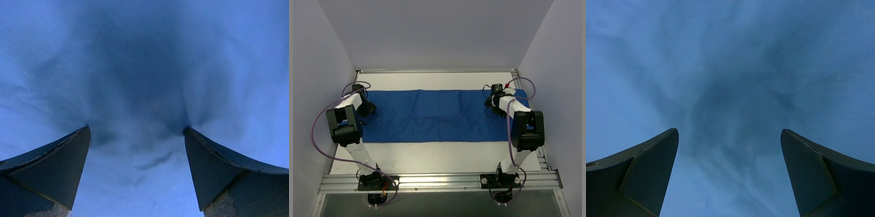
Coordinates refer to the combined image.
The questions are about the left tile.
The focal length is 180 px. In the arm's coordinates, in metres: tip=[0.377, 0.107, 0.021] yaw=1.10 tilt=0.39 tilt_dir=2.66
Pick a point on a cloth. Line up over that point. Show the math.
Cloth: pixel (144, 68)
Going straight down, the gripper lands at: (137, 127)
Gap right in the picture ~ 0.005 m
Gap up in the picture ~ 0.052 m
Picture right, in the arm's axes = (cos(yaw), sin(yaw)) = (cos(1.10), sin(1.10)) = (0.454, 0.891)
Picture up, in the arm's axes = (-sin(yaw), cos(yaw)) = (-0.891, 0.454)
Move = gap right * picture right + gap up * picture up = 0.005 * (0.454, 0.891) + 0.052 * (-0.891, 0.454) = (-0.044, 0.028) m
Goal = tip + move = (0.377, 0.107) + (-0.044, 0.028) = (0.333, 0.135) m
Length of the move = sqrt((-0.044)**2 + 0.028**2) = 0.052 m
Lined up already (within 0.02 m)? 0.052 >= 0.02, so no
